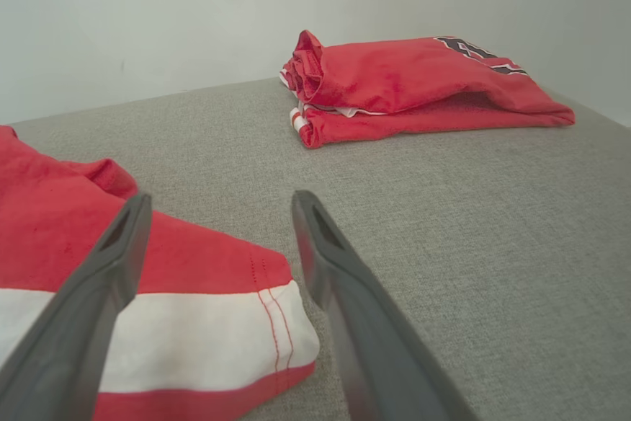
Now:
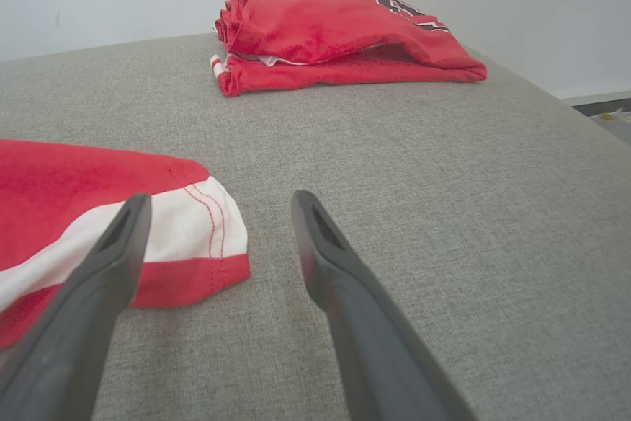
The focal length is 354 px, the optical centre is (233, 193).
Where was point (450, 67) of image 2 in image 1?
[534, 112]
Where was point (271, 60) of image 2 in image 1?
[350, 112]
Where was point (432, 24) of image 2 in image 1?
[507, 67]
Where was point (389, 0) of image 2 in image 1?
[457, 42]
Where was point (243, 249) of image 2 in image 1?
hidden
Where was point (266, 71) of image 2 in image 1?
[347, 123]
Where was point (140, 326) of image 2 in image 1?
[270, 399]
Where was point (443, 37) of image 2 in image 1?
[522, 80]
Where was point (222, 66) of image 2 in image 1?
[303, 119]
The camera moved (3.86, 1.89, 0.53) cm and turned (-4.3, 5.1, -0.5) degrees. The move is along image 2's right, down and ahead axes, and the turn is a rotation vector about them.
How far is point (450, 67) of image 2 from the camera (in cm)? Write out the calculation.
In image 1: (534, 112)
Lens distortion: too large to triangulate
Depth by eye ≈ 27.8 cm
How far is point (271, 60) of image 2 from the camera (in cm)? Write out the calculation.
In image 1: (350, 112)
Lens distortion: small
Without the rotation = (350, 112) rotated by (4.3, -5.1, 0.5) degrees = (319, 87)
Disparity in x = 319 - 271 = 48 px
Pixels from centre = 319 - 233 = 86 px
Depth = (focal length · move right - pixels from centre · move ahead) / disparity = (354 · 3.86 - 86 · 0.53) / 48 = (1366.44 - 45.58) / 48 = 1320.86 / 48 = 27.5 cm
